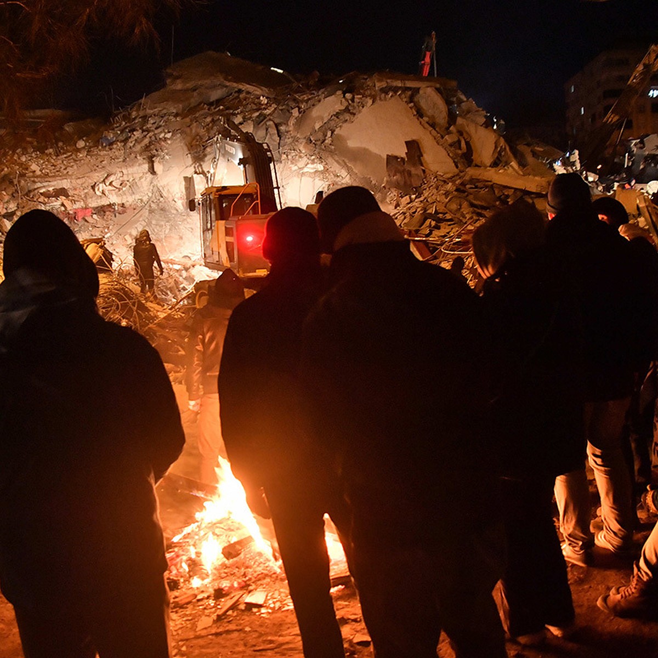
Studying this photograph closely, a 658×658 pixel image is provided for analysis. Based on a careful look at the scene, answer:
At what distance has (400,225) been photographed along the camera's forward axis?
14.1 m

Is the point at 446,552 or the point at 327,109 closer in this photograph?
the point at 446,552

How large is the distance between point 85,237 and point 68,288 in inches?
899

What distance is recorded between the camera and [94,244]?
40.8ft

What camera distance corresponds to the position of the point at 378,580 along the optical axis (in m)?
1.79

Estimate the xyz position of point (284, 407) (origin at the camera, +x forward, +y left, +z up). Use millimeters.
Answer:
(2346, 188, -335)

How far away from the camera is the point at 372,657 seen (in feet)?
9.02

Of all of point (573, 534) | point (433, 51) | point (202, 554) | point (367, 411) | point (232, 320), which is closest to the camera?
point (367, 411)

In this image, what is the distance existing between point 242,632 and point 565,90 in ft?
280

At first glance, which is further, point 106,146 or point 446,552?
point 106,146

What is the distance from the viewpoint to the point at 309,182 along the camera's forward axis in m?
20.5

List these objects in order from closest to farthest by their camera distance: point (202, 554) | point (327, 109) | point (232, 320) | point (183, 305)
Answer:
point (232, 320) → point (202, 554) → point (183, 305) → point (327, 109)

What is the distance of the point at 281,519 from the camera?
2.38 meters

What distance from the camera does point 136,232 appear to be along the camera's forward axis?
22.8 metres

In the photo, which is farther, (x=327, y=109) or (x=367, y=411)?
(x=327, y=109)

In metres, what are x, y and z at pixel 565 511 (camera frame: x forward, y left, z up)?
(3.09, -1.32, -1.03)

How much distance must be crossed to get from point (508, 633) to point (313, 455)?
4.56 ft

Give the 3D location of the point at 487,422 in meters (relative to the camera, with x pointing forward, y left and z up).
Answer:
(1.80, -0.52, -0.31)

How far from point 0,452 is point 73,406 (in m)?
0.27

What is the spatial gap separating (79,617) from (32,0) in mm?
5863

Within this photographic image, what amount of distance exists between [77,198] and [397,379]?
2399cm

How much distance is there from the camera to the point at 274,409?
2.34 metres

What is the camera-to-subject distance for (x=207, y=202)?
53.2ft
